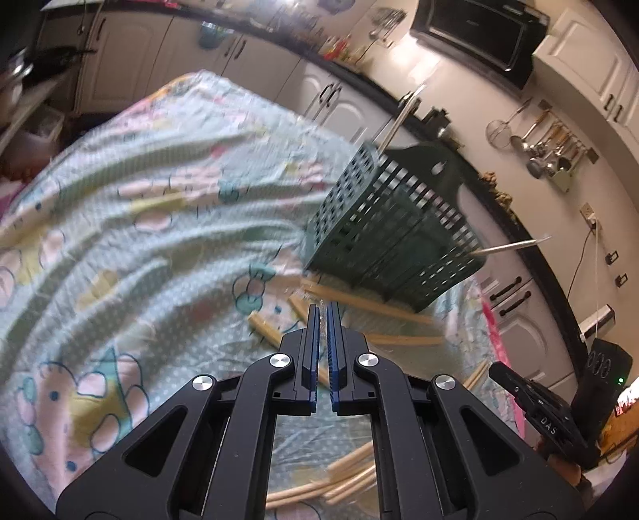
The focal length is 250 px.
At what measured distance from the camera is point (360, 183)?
0.194 metres

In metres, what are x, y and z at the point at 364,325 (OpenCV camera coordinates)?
(0.043, 0.068, 0.230)

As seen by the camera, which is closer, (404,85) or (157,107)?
(157,107)

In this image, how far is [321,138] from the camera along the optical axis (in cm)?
51.0

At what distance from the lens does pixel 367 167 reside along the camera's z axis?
7.44 inches

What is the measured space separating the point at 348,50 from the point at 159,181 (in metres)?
1.903

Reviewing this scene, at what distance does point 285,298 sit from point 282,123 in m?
0.400

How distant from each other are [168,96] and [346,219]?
0.386m

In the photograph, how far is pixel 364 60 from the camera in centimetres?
143.6

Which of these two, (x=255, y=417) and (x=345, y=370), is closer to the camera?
(x=255, y=417)

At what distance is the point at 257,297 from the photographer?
7.32 inches

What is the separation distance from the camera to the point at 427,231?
0.206 metres

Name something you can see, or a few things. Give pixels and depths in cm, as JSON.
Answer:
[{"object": "floral cloth", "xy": [139, 223], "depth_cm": 16.0}, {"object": "dark green slotted utensil basket", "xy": [391, 239], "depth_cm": 21.4}]

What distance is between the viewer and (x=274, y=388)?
6.8 centimetres

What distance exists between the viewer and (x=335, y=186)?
244 mm

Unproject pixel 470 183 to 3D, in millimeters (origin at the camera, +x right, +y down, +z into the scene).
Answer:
(481, -229, 653)

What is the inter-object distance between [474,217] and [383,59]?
1462 mm

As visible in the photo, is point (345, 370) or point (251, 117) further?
point (251, 117)
